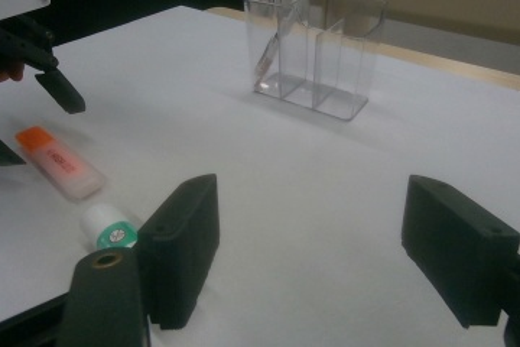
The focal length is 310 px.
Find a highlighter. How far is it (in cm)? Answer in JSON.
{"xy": [75, 177], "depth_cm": 25.3}
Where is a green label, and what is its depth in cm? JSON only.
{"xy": [117, 236], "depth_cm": 19.4}
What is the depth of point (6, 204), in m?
0.248
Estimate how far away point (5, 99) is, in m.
0.365
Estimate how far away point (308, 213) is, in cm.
24.1
